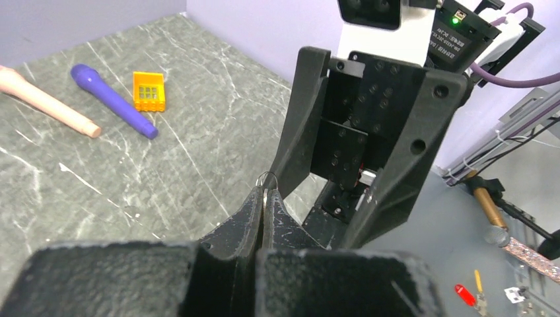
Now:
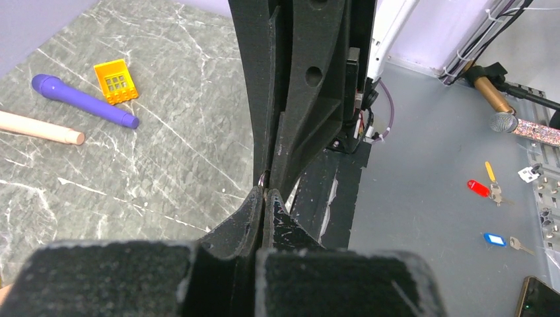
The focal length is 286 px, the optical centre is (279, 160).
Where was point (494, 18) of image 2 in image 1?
[502, 140]
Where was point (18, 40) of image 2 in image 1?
[74, 30]
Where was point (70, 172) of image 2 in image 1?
[74, 161]
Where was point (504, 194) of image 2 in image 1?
[489, 308]
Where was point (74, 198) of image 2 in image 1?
[68, 188]
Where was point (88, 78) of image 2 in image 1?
[123, 81]
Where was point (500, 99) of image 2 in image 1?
[495, 213]
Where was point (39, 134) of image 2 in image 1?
[59, 116]
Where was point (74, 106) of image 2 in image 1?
[101, 102]
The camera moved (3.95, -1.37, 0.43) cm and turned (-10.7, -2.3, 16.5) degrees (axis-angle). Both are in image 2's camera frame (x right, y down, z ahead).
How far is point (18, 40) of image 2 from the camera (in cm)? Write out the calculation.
Match in image 1: (74, 30)
Lens distortion: small
Corrected for the turn = (74, 30) rotated by (10.7, 2.3, -16.5) degrees = (37, 34)
Parallax in x = 37 - 18 = 19 px
Pixels from centre = 37 - 279 = -242 px
Depth = (focal length * move right - pixels from centre * move ahead) / parallax = (286 * 3.95 - (-242) * 0.43) / 19 = (1129.7 - (-104.06)) / 19 = 1233.76 / 19 = 64.9 cm
